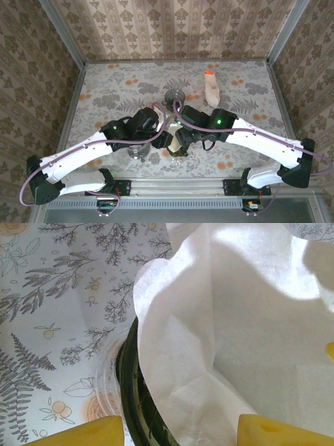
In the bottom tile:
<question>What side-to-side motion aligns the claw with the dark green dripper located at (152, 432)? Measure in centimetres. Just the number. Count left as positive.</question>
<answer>1.1</answer>
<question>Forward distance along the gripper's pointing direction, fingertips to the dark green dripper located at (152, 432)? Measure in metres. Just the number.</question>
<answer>0.012</answer>
